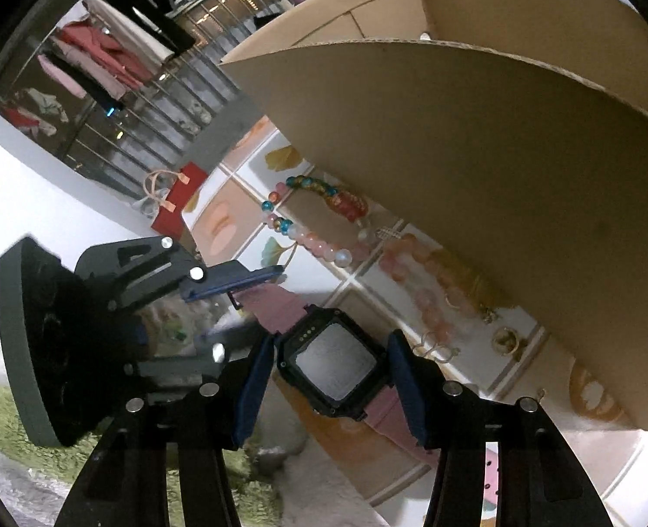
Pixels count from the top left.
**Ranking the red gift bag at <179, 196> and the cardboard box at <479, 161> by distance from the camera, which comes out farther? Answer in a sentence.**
Of the red gift bag at <179, 196> and the cardboard box at <479, 161>, the more remote from the camera is the red gift bag.

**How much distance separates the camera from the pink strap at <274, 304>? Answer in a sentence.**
The estimated depth of the pink strap at <274, 304> from the camera is 12.8 centimetres.

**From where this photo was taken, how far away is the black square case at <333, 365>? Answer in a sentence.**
Measured from the camera, the black square case at <333, 365> is 10.8 centimetres away.

